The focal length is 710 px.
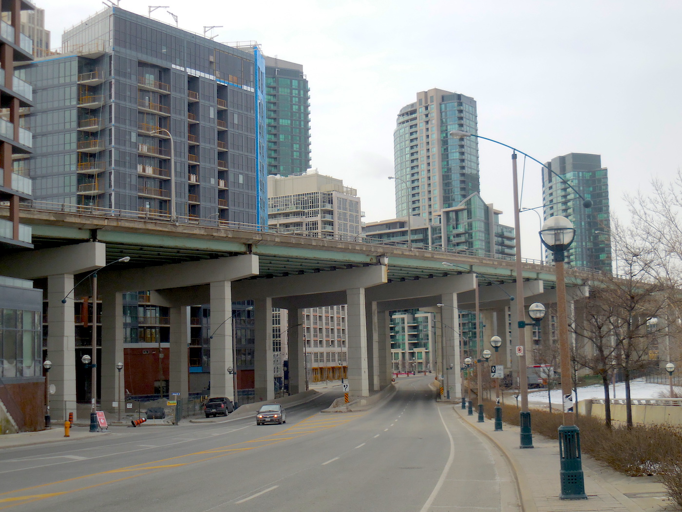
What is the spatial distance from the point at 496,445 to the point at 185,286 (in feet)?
166

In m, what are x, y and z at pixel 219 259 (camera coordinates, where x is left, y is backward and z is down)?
(10.31, -60.25, 0.27)

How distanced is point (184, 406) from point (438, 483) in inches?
1869

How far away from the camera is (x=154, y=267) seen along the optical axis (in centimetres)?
6303

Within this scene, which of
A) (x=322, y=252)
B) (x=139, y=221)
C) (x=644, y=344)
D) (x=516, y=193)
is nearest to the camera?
(x=516, y=193)

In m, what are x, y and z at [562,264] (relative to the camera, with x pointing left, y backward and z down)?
(-4.58, -14.59, 0.17)

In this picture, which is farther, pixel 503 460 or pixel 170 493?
pixel 503 460

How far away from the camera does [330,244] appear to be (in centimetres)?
6406

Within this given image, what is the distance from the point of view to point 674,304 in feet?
78.6

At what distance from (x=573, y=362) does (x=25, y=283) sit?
31.3 m

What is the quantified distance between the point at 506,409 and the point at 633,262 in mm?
21801

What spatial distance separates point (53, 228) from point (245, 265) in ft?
54.1

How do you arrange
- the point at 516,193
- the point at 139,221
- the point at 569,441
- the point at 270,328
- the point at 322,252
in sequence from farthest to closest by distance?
the point at 270,328
the point at 322,252
the point at 139,221
the point at 516,193
the point at 569,441

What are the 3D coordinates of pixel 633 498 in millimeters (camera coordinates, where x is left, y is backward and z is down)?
(-5292, -12797, 4375)

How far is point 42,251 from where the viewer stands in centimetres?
5084

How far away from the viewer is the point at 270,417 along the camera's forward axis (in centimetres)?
4634

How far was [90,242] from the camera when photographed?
4897 cm

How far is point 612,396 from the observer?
79.8m

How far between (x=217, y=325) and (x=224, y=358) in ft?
9.36

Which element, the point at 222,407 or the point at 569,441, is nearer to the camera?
the point at 569,441

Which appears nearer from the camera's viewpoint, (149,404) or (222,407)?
(222,407)

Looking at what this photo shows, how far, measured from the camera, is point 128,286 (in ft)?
209

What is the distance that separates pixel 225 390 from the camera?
59812 millimetres
